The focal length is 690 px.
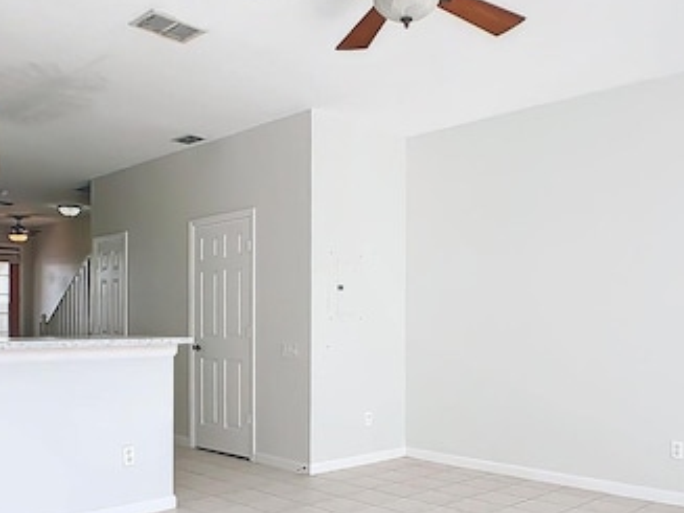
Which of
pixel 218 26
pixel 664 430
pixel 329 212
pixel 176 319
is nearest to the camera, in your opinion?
pixel 218 26

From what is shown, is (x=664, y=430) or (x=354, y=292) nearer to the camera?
(x=664, y=430)

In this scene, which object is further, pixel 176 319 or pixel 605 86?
pixel 176 319

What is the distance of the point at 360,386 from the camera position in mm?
5789

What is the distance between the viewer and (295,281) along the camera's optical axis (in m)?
5.56

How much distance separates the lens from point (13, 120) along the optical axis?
5.80 m

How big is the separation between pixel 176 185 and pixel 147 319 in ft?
4.82

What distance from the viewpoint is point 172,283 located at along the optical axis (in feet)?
22.6

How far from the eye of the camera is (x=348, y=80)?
4.85 meters

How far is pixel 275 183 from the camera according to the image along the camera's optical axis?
5835 millimetres

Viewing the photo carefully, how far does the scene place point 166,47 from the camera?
14.0 ft

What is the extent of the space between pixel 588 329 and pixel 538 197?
108cm

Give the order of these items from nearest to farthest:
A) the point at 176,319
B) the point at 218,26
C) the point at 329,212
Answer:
the point at 218,26 < the point at 329,212 < the point at 176,319

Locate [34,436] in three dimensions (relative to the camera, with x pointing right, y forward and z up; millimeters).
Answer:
(-1740, 3743, -1019)

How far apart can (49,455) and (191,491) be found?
1.28m

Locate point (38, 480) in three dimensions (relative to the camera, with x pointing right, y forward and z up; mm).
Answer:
(-1727, 3744, -1275)

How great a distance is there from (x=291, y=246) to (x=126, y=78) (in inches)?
69.4

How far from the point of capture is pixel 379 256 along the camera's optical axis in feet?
19.9

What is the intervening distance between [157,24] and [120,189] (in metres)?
4.11

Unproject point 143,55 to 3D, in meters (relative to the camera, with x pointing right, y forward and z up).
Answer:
(-1.25, 4.39, 1.23)

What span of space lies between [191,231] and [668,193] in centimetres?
410

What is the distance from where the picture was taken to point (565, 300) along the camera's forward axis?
5222 millimetres

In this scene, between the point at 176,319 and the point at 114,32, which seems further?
the point at 176,319
